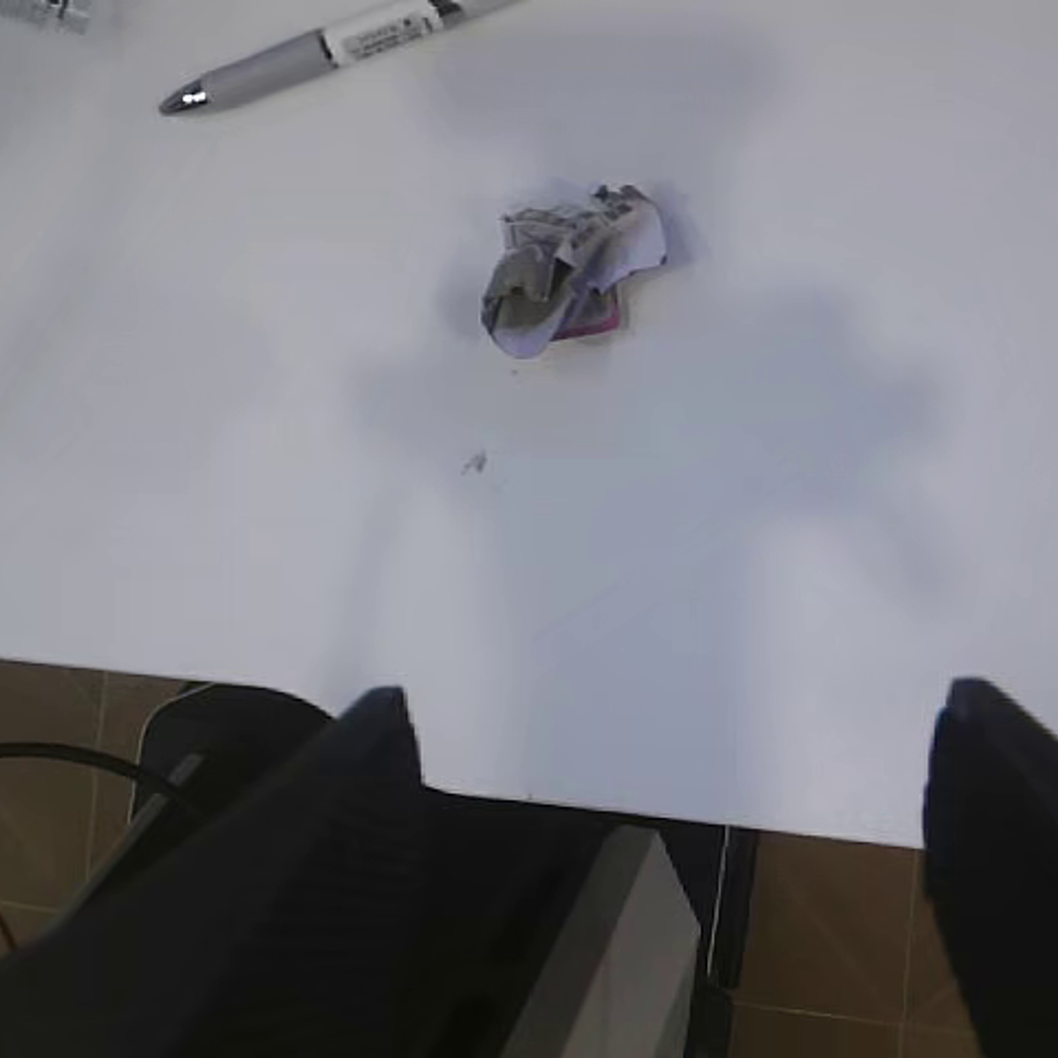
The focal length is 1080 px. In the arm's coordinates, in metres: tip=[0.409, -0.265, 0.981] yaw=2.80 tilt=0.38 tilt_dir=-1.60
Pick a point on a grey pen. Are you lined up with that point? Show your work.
Grey pen: pixel (316, 54)
Where the gripper would land: (734, 531)
Error right in the image ≈ -0.123 m
Error up in the image ≈ 0.140 m
Image right, in the arm's axes = (cos(yaw), sin(yaw)) = (cos(2.80), sin(2.80)) = (-0.942, 0.335)
Image up, in the arm's axes = (-sin(yaw), cos(yaw)) = (-0.335, -0.942)
Move = error right * image right + error up * image up = -0.123 * (-0.942, 0.335) + 0.140 * (-0.335, -0.942) = (0.069, -0.173) m
Goal = tip + move = (0.409, -0.265) + (0.069, -0.173) = (0.478, -0.438) m
Distance to move = sqrt(0.069^2 + (-0.173)^2) = 0.186 m
Lined up (within 0.02 m)? 0.186 >= 0.02, so no
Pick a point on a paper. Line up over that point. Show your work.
Paper: pixel (552, 292)
Where the gripper would land: (734, 531)
Error right in the image ≈ -0.049 m
Error up in the image ≈ 0.067 m
Image right, in the arm's axes = (cos(yaw), sin(yaw)) = (cos(2.80), sin(2.80)) = (-0.942, 0.335)
Image up, in the arm's axes = (-sin(yaw), cos(yaw)) = (-0.335, -0.942)
Move = error right * image right + error up * image up = -0.049 * (-0.942, 0.335) + 0.067 * (-0.335, -0.942) = (0.024, -0.080) m
Goal = tip + move = (0.409, -0.265) + (0.024, -0.080) = (0.433, -0.345) m
Distance to move = sqrt(0.024^2 + (-0.080)^2) = 0.084 m
Lined up to begin with (within 0.02 m)? 0.084 >= 0.02, so no
